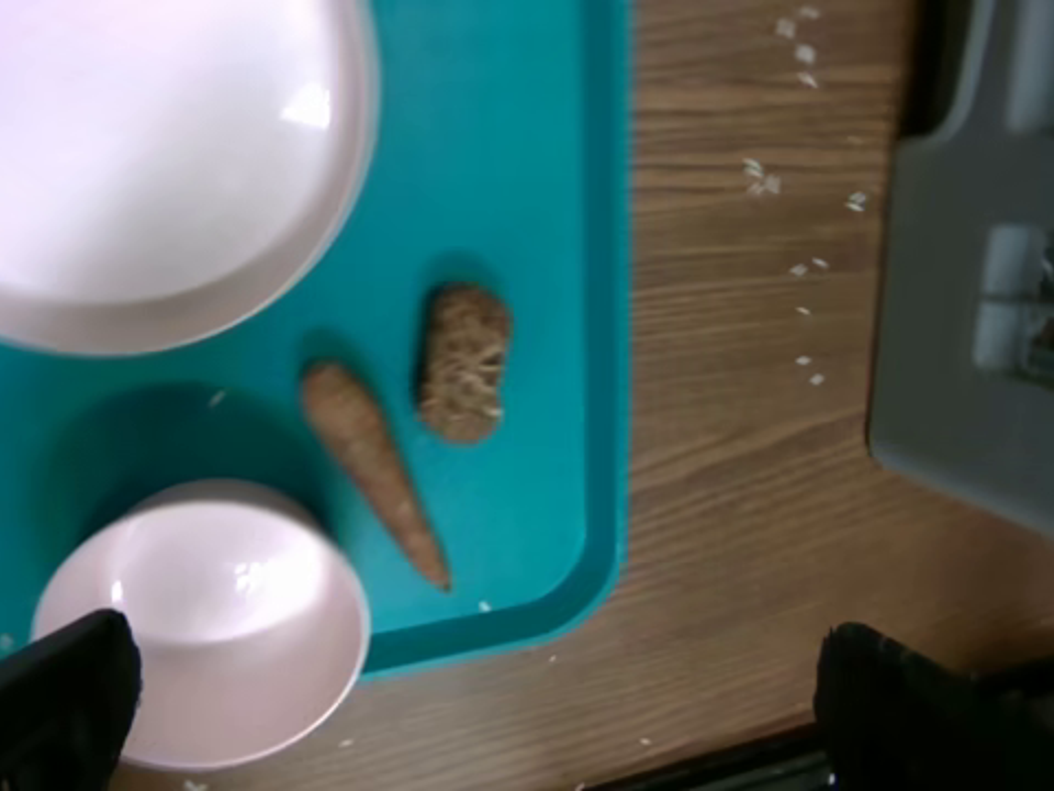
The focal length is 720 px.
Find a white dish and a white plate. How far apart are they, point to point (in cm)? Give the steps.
White dish: pixel (231, 585), depth: about 30.5 cm
White plate: pixel (80, 161), depth: about 24.9 cm
Offset in the image plane: about 16.7 cm
Depth offset = 30.5 - 24.9 = 5.6 cm
Straight-line distance = sqrt(offset in the image plane^2 + depth offset^2) = sqrt(16.7^2 + 5.6^2) = 17.6 cm
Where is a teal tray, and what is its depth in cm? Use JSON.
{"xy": [3, 442], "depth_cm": 27.4}
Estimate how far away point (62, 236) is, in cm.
25.5
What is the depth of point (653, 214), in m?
0.311
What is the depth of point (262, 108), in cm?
25.7
